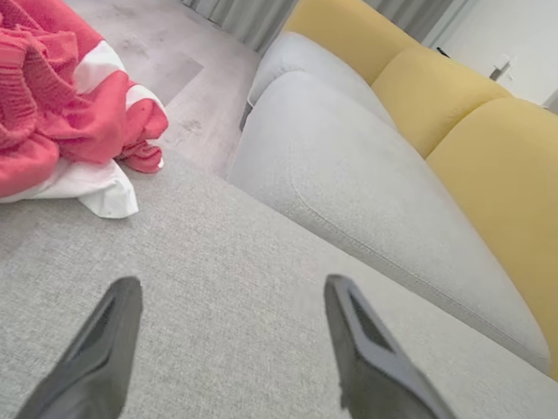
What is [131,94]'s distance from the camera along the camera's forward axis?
1.114 feet

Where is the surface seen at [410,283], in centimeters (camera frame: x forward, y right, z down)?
(69.5, 19.3, 11.1)

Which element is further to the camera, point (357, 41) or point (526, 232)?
point (357, 41)

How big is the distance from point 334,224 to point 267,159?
0.739 feet

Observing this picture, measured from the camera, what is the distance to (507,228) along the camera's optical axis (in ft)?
3.77

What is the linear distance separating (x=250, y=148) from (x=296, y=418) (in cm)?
82.9

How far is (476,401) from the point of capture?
1.180 ft

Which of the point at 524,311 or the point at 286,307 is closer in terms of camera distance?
the point at 286,307

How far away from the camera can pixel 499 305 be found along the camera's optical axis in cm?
76.9

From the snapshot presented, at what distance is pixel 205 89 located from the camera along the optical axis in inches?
81.15

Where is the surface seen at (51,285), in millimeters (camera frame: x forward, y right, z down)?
(209, -109, 36)

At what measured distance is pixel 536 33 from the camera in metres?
2.24

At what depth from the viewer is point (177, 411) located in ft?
0.64

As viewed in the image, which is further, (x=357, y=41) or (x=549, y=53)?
(x=357, y=41)

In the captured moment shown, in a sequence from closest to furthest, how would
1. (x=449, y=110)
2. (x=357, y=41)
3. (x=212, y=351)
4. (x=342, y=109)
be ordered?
1. (x=212, y=351)
2. (x=342, y=109)
3. (x=449, y=110)
4. (x=357, y=41)

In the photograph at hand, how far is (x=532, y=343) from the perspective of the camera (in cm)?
76.1

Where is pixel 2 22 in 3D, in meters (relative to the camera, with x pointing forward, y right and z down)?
(0.284, -0.174, -0.119)

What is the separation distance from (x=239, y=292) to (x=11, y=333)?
5.62 inches

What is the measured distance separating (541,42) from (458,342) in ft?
6.96

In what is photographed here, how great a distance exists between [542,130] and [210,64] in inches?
65.03

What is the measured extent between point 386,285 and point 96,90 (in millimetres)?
324

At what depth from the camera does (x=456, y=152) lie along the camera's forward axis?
5.218 feet

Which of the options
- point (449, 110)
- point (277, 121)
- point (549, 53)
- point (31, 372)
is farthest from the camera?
point (549, 53)
